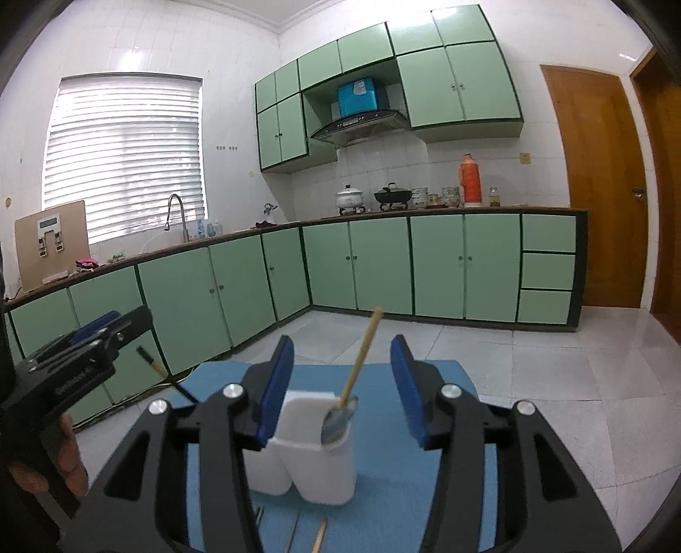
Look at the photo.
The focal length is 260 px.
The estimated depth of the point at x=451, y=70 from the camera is 1.20 m.
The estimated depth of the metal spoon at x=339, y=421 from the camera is 0.20 m.
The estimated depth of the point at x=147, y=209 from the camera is 1.48 m.
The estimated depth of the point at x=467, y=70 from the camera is 1.15 m.
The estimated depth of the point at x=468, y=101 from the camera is 1.23 m.
